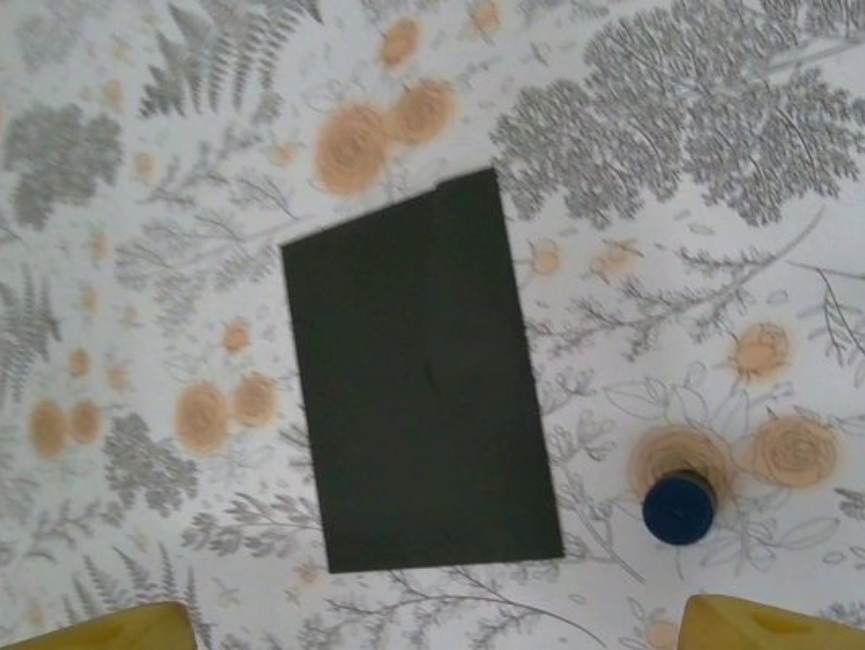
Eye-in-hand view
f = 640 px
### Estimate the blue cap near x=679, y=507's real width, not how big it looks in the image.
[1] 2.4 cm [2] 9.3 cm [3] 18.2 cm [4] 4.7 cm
[1]

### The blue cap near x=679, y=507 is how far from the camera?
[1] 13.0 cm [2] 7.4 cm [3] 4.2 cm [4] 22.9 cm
[4]

